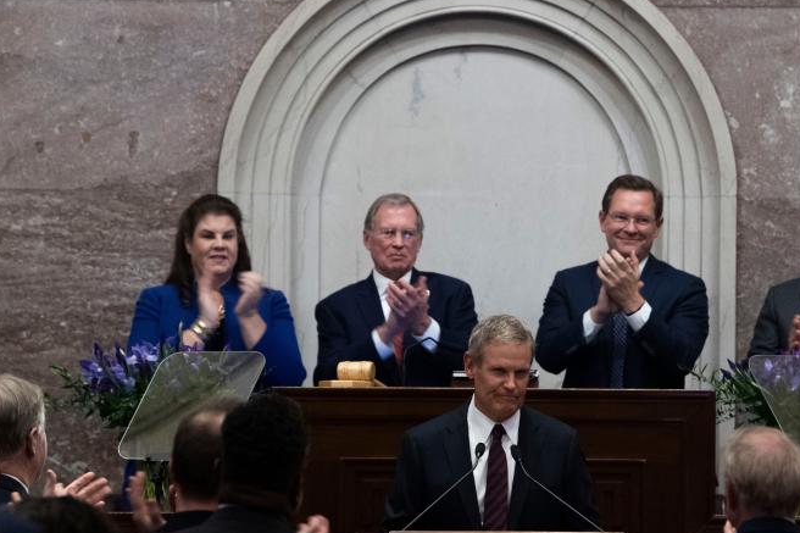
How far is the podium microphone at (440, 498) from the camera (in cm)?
1107.0
